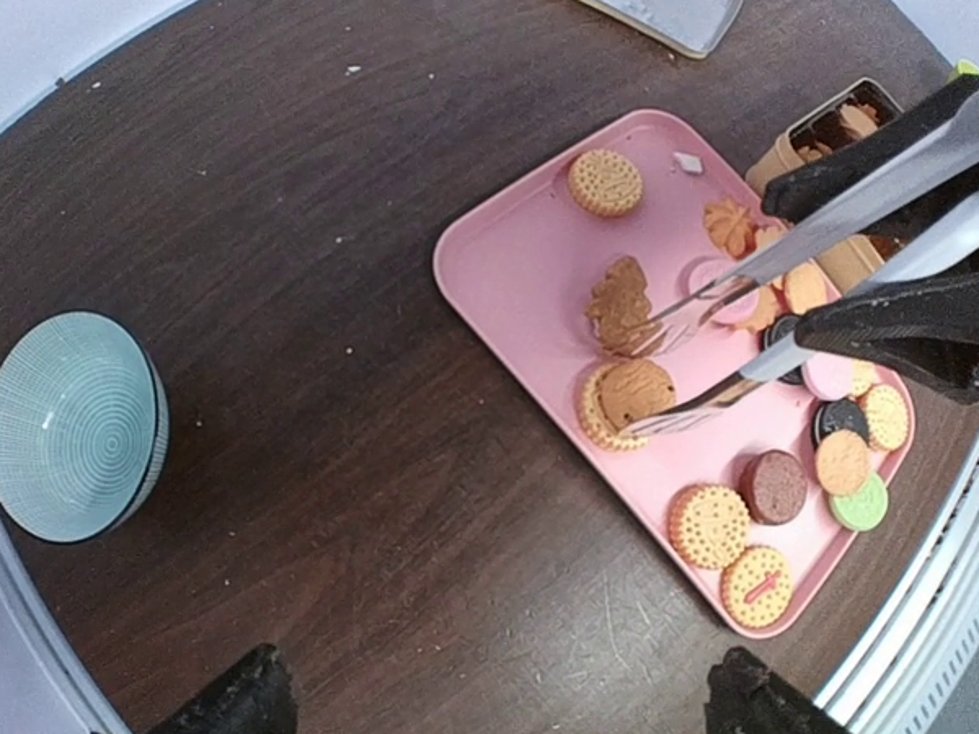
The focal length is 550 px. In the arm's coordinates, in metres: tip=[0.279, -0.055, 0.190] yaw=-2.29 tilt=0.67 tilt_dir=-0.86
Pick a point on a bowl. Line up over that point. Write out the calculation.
Bowl: pixel (77, 416)
Where the gripper would land: (459, 587)
Error right in the image ≈ -0.207 m
Error up in the image ≈ 0.074 m
Image right, in the arm's axes = (cos(yaw), sin(yaw)) = (cos(-2.29), sin(-2.29)) = (-0.659, -0.752)
Image up, in the arm's axes = (-sin(yaw), cos(yaw)) = (0.752, -0.659)
Move = error right × image right + error up × image up = -0.207 × (-0.659, -0.752) + 0.074 × (0.752, -0.659) = (0.192, 0.107) m
Goal = tip + move = (0.279, -0.055) + (0.192, 0.107) = (0.471, 0.052) m
Length of the move = √(0.192² + 0.107²) = 0.220 m
Lined up to begin with (within 0.02 m)? 0.220 ≥ 0.02, so no
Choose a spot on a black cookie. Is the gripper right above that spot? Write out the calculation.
Black cookie: pixel (842, 415)
Where the gripper would land: (459, 587)
Error right in the image ≈ 0.240 m
Error up in the image ≈ 0.095 m
Image right, in the arm's axes = (cos(yaw), sin(yaw)) = (cos(-2.29), sin(-2.29)) = (-0.659, -0.752)
Image up, in the arm's axes = (-sin(yaw), cos(yaw)) = (0.752, -0.659)
Move = error right × image right + error up × image up = 0.240 × (-0.659, -0.752) + 0.095 × (0.752, -0.659) = (-0.087, -0.243) m
Goal = tip + move = (0.279, -0.055) + (-0.087, -0.243) = (0.192, -0.298) m
Length of the move = √((-0.087)² + (-0.243)²) = 0.258 m
Lined up (within 0.02 m)? 0.258 ≥ 0.02, so no
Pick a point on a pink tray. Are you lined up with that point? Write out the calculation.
Pink tray: pixel (519, 261)
Where the gripper would land: (459, 587)
Error right in the image ≈ 0.030 m
Error up in the image ≈ 0.180 m
Image right, in the arm's axes = (cos(yaw), sin(yaw)) = (cos(-2.29), sin(-2.29)) = (-0.659, -0.752)
Image up, in the arm's axes = (-sin(yaw), cos(yaw)) = (0.752, -0.659)
Move = error right × image right + error up × image up = 0.030 × (-0.659, -0.752) + 0.180 × (0.752, -0.659) = (0.116, -0.141) m
Goal = tip + move = (0.279, -0.055) + (0.116, -0.141) = (0.395, -0.196) m
Length of the move = √(0.116² + (-0.141)²) = 0.183 m
Lined up (within 0.02 m)? 0.183 ≥ 0.02, so no
